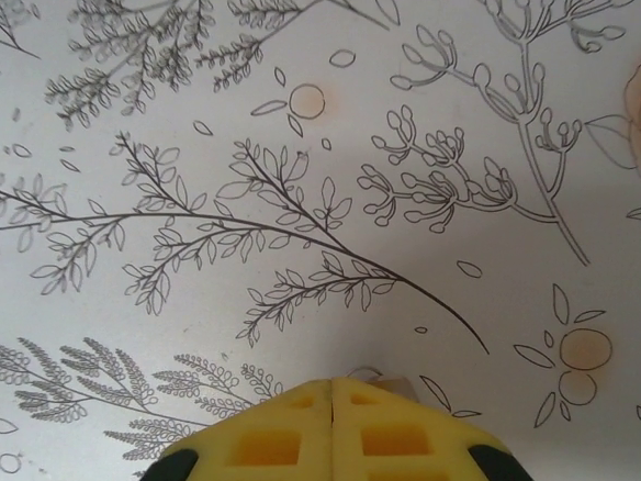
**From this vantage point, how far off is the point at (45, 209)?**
About 116 mm from the camera.

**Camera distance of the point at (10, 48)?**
About 114 mm.

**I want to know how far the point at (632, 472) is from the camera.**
Close to 108 mm.

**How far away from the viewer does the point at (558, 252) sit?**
The point at (558, 252) sits about 106 mm away.

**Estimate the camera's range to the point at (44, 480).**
Roughly 120 mm from the viewpoint.

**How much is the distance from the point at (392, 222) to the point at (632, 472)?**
Straight line: 89 mm.

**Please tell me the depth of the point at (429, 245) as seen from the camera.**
That's 108 mm.

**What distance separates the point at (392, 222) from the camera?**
Roughly 109 mm.

